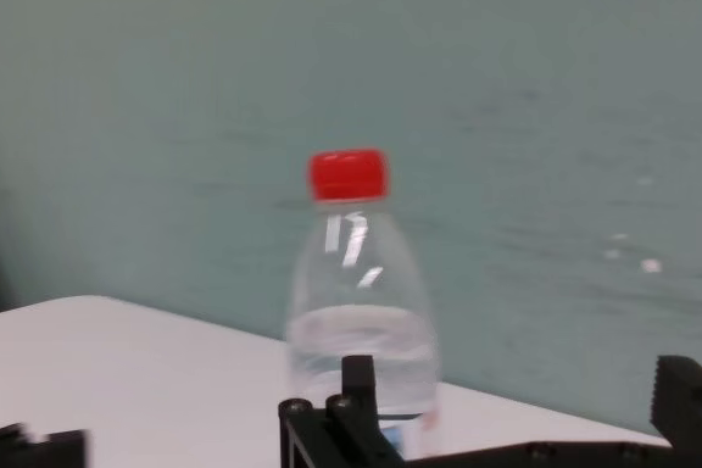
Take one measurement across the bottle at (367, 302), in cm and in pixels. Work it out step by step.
True span ≈ 5.8 cm
Edges: (288, 313), (426, 294)
Apparent span = √((426 − 288)² + (313 − 294)²) = 139 px
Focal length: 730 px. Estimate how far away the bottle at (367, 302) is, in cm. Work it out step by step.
Distance = focal length × true span / apparent span = 730 × 5.8 / 139 = 30.5 cm
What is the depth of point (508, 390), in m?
0.603
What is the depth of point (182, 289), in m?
0.863
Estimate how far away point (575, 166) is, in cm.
52.5
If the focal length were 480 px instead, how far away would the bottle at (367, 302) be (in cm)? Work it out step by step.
Distance = focal length × true span / apparent span = 480 × 5.8 / 139 = 20.0 cm
